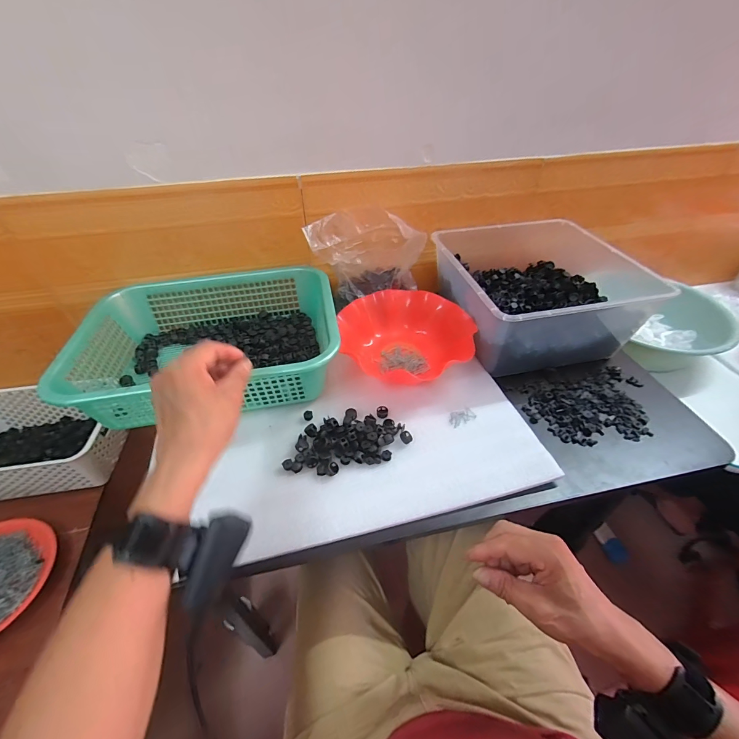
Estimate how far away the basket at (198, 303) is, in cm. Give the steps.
Edges: (41, 377), (339, 332)
Real size ≈ 49.5 cm
Apparent size = √((339 − 41)² + (377 − 332)²) = 301 px
Focal length ≈ 360 px
Depth = focal length × real size ÷ apparent size = 360 × 49.5 ÷ 301 = 59.2 cm
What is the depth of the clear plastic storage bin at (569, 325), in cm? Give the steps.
Edges: (457, 305), (663, 278)
Real size ≈ 38.2 cm
Apparent size = √((663 − 457)² + (305 − 278)²) = 208 px
Depth = focal length × real size ÷ apparent size = 360 × 38.2 ÷ 208 = 66.1 cm
